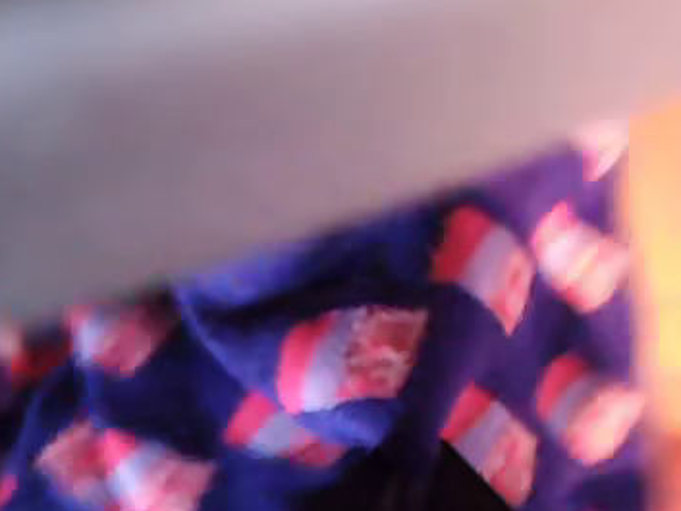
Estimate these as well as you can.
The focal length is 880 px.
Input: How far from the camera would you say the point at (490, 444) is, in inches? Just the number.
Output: 5.3
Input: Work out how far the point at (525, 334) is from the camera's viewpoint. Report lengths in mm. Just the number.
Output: 145
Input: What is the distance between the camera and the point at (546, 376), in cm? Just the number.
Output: 15.1
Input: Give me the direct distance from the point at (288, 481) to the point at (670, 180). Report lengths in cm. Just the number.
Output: 13.3
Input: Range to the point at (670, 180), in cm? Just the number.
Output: 21.4
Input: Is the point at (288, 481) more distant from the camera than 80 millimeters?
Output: Yes.
